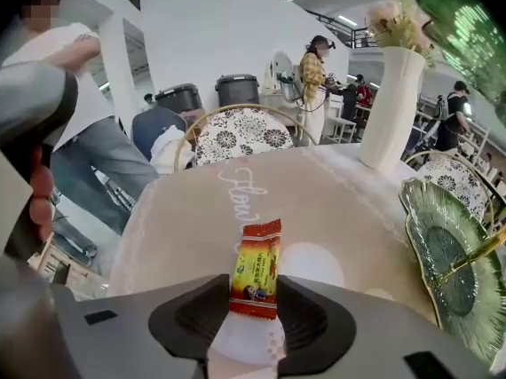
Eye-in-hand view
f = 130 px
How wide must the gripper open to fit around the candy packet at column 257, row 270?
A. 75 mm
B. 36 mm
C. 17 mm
B
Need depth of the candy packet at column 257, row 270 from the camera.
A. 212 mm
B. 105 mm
B
